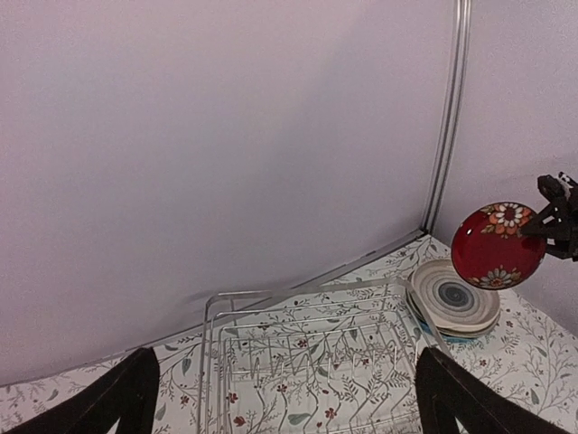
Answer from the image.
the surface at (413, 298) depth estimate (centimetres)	50.4
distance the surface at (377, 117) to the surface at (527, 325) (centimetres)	51.7
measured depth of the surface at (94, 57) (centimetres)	26.7
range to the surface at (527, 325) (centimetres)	46.0
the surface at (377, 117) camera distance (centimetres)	53.2
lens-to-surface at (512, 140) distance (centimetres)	53.4
